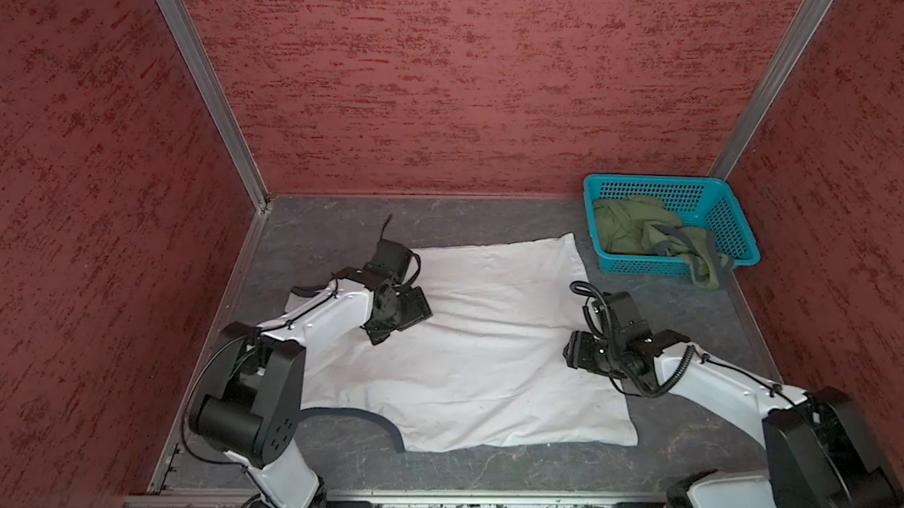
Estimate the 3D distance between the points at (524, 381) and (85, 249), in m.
0.764
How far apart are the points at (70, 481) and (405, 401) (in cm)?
50.6
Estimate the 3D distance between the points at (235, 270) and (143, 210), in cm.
36.0
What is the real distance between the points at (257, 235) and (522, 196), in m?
0.706
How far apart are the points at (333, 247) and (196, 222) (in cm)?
29.7
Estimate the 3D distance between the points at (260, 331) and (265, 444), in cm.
11.6
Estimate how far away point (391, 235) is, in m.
1.165
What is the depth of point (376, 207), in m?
1.224
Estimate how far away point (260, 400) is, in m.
0.468
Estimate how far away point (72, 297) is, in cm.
66.6
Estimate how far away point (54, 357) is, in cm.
63.9
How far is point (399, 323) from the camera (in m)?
0.840
